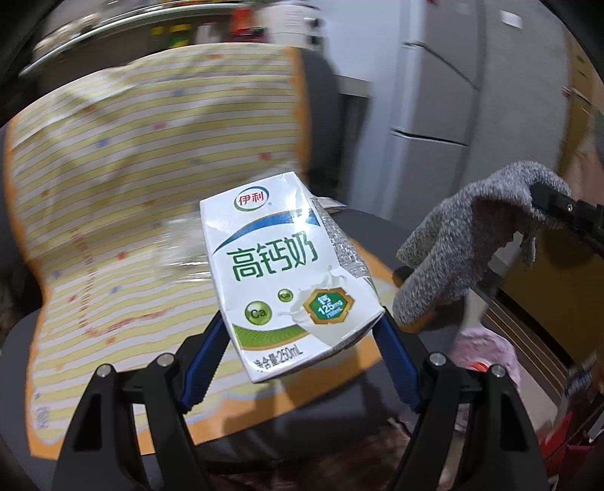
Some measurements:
As the camera sees it, getting the striped cloth located at column 120, row 152 to the grey pinked-edge cloth located at column 464, row 215 takes a move of 387 mm to the right, 125 mm down and 107 mm back.
Moving the grey pinked-edge cloth located at column 464, row 215 over to the white milk carton located at column 294, row 287 requires a horizontal shift in the frame to the left.
The vertical direction in the picture that takes the striped cloth located at column 120, row 152 to the white milk carton located at column 294, row 287 is down.
